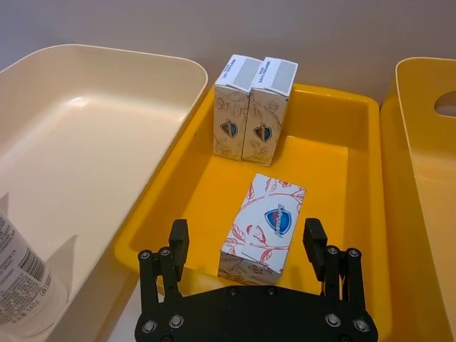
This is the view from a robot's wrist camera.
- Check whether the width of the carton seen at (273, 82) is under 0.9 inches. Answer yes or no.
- No
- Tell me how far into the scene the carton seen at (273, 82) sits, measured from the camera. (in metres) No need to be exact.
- 0.26 metres
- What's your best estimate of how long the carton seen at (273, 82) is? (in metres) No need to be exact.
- 0.11 metres
